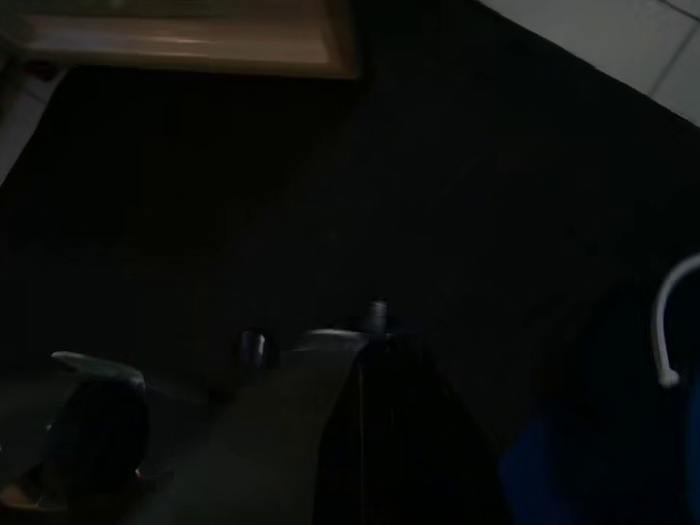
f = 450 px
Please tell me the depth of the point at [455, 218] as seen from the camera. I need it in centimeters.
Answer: 61.9 centimeters
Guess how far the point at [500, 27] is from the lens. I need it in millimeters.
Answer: 623 millimeters
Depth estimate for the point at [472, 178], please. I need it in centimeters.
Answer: 61.9 centimeters
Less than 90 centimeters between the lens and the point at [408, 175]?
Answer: yes
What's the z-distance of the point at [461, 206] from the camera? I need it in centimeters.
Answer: 61.9 centimeters
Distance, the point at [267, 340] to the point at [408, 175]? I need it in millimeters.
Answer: 305 millimeters
